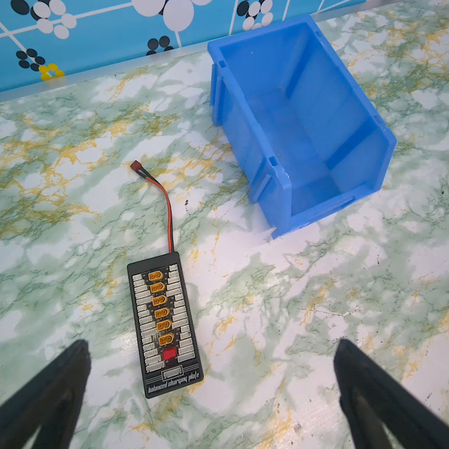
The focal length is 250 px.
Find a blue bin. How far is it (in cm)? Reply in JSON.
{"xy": [311, 137], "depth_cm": 41.0}
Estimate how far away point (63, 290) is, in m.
0.328
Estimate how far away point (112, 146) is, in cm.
39.2
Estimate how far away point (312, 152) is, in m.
0.405
